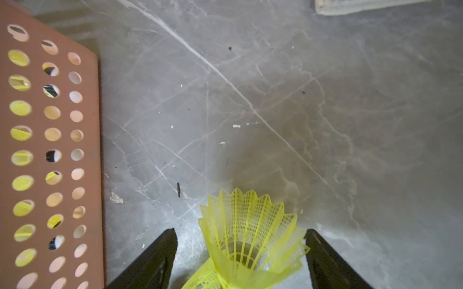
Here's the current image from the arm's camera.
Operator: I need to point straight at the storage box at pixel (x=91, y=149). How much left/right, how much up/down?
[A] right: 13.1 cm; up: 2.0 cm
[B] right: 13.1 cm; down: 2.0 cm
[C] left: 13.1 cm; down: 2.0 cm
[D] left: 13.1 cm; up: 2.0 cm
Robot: D
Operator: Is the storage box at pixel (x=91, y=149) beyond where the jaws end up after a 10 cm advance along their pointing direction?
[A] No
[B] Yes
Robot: A
